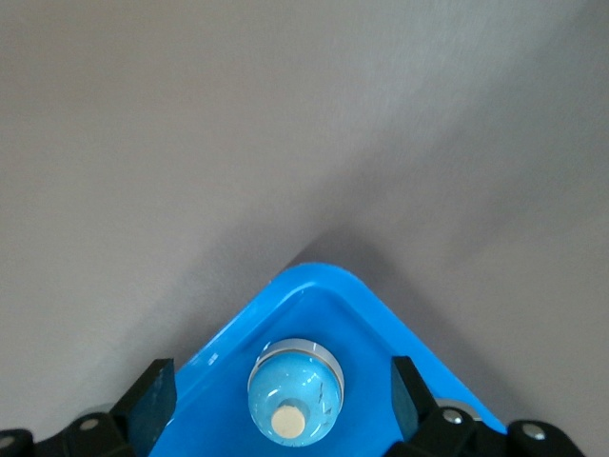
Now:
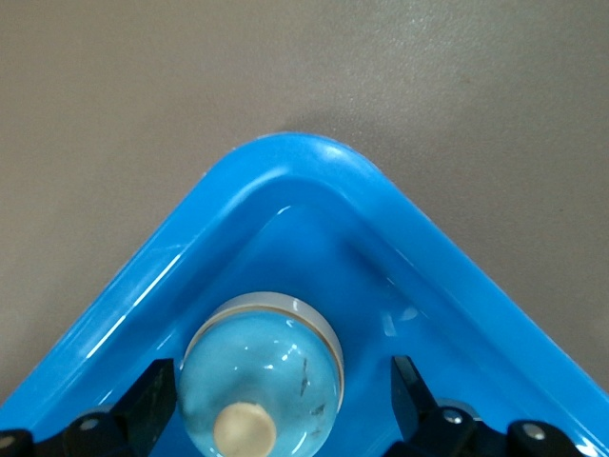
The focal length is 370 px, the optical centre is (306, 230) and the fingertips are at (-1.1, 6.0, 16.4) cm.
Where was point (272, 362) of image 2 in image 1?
[302, 383]
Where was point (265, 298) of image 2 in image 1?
[298, 344]
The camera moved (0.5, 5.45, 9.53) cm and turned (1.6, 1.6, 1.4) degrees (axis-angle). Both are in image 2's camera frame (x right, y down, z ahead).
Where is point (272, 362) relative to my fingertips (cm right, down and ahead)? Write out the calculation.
Match in image 1: (302, 383)
Lens distortion: small
Corrected for the turn = (302, 383) rotated by (-1.6, -1.6, -1.4) degrees = (295, 396)
Disparity in y = 396 − 362 = 34 px
Pixels from centre = 396 − 230 = 166 px
Depth = (focal length × move down − pixels from centre × move ahead) / disparity = (370 × 5.45 − 166 × 9.53) / 34 = (2016.5 − 1581.98) / 34 = 434.52 / 34 = 12.8 cm
Right of the camera = (x − centre x) × depth / focal length = (272 − 306) × 12.8 / 370 = -1.2 cm
Down from the camera = (y − centre y) × depth / focal length = (362 − 230) × 12.8 / 370 = 4.6 cm
Offset = (right, down, depth) − fingertips = (-1.2, 4.6, 12.8) − (-1.1, 6.0, 16.4) = (-0.1, -1.4, -3.6) cm
Between the fingers? maybe
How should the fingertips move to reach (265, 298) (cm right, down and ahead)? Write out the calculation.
Match in image 1: (298, 344)
Lens distortion: small
Corrected for the turn = (298, 344) rotated by (-1.6, -1.6, -1.4) degrees = (290, 356)
Disparity in y = 356 − 298 = 58 px
Pixels from centre = 356 − 230 = 126 px
Depth = (focal length × move down − pixels from centre × move ahead) / disparity = (370 × 5.45 − 126 × 9.53) / 58 = (2016.5 − 1200.78) / 58 = 815.72 / 58 = 14.1 cm
Right of the camera = (x − centre x) × depth / focal length = (265 − 306) × 14.1 / 370 = -1.6 cm
Down from the camera = (y − centre y) × depth / focal length = (298 − 230) × 14.1 / 370 = 2.6 cm
Offset = (right, down, depth) − fingertips = (-1.6, 2.6, 14.1) − (-1.1, 6.0, 16.4) = (-0.5, -3.4, -2.3) cm
Between the fingers? no
